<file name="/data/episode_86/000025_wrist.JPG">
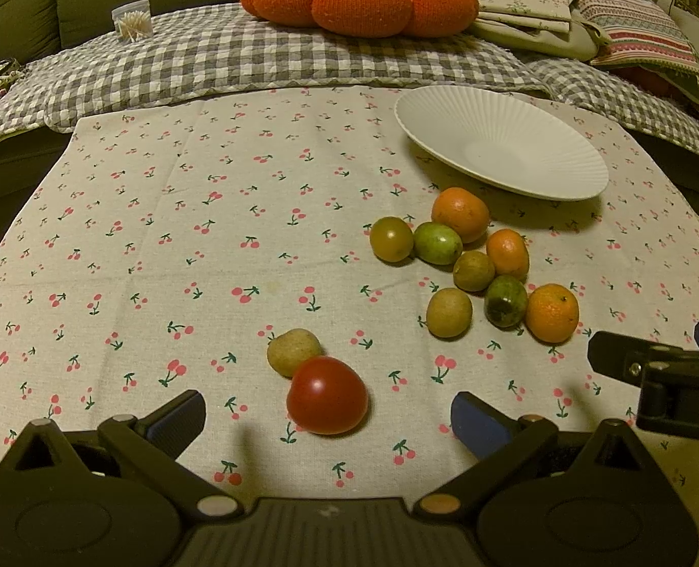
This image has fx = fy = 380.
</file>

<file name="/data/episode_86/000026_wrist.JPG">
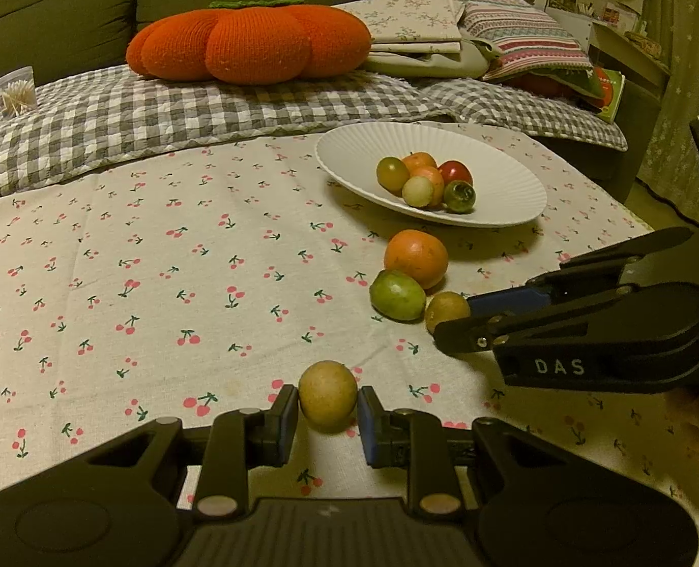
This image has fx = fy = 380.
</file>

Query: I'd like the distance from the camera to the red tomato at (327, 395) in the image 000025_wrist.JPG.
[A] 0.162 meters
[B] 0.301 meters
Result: [A] 0.162 meters
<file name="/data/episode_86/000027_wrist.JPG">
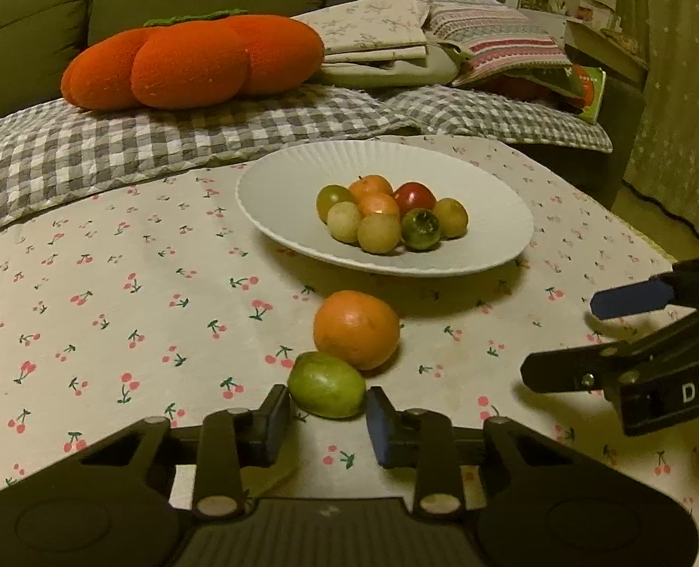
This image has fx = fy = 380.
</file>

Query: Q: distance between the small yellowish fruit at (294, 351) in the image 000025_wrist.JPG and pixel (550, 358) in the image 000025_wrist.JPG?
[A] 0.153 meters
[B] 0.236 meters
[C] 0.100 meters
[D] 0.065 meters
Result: [A] 0.153 meters
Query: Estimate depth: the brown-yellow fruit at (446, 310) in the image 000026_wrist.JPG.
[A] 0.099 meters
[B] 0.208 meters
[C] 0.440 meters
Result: [B] 0.208 meters
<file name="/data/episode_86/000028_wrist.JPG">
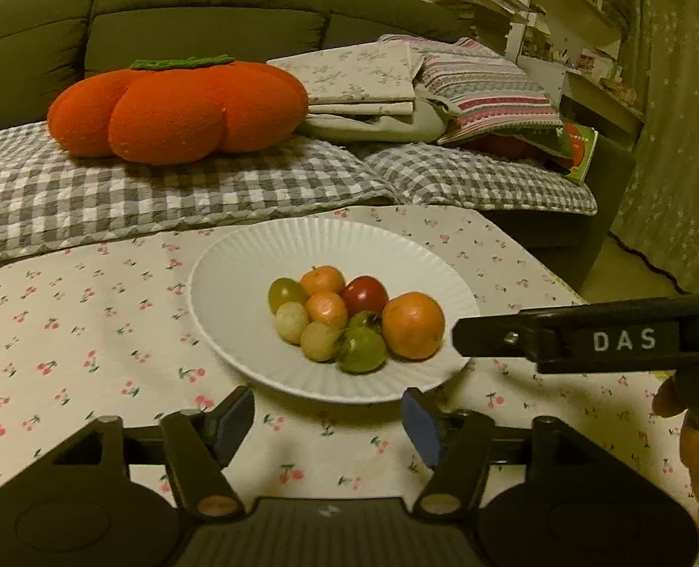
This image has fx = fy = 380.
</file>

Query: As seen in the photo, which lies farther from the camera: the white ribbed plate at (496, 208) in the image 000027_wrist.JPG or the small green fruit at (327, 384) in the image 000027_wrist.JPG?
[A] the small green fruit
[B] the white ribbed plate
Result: [B] the white ribbed plate
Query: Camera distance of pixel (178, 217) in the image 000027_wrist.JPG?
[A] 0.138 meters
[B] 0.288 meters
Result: [B] 0.288 meters
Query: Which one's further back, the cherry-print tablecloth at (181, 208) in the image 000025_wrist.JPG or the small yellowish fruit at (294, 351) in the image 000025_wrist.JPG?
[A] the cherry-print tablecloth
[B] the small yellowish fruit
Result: [A] the cherry-print tablecloth
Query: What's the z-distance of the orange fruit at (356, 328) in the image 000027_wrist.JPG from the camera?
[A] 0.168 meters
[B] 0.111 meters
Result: [A] 0.168 meters
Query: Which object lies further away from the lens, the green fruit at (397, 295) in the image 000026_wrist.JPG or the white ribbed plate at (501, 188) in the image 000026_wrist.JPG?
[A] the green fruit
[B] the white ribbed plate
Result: [B] the white ribbed plate
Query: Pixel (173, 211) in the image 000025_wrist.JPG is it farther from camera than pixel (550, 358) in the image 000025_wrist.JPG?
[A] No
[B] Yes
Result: [B] Yes
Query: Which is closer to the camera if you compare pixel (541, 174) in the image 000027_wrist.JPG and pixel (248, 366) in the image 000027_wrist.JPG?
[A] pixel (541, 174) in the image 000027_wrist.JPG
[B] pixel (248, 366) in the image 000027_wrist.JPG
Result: [B] pixel (248, 366) in the image 000027_wrist.JPG
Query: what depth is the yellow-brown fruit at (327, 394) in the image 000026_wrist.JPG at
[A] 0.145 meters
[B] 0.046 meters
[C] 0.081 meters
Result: [A] 0.145 meters
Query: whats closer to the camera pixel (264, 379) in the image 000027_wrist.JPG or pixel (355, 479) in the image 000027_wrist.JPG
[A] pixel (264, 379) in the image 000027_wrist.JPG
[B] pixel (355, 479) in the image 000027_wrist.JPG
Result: [B] pixel (355, 479) in the image 000027_wrist.JPG
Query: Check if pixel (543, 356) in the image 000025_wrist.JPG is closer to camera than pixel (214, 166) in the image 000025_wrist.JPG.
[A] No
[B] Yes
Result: [B] Yes
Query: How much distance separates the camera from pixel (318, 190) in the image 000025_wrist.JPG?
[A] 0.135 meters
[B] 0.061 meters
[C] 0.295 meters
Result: [C] 0.295 meters
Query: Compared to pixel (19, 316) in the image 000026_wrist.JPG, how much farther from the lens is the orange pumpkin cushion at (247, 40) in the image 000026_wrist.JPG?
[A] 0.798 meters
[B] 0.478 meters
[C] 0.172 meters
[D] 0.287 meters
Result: [C] 0.172 meters
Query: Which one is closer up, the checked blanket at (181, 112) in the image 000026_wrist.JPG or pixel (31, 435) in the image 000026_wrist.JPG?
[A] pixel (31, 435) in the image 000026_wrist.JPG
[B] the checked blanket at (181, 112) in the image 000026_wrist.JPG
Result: [A] pixel (31, 435) in the image 000026_wrist.JPG
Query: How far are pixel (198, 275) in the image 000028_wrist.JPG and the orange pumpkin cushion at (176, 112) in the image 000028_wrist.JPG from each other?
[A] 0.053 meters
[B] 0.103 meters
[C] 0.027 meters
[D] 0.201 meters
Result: [D] 0.201 meters
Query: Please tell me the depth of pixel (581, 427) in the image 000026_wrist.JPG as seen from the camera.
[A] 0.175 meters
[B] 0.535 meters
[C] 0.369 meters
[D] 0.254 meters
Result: [A] 0.175 meters
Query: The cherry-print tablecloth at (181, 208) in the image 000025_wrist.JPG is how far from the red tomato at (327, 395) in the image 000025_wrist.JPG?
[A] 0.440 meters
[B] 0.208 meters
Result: [B] 0.208 meters
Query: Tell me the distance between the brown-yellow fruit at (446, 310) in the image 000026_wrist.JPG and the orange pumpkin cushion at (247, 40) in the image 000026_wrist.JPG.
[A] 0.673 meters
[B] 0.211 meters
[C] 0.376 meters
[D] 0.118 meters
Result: [C] 0.376 meters
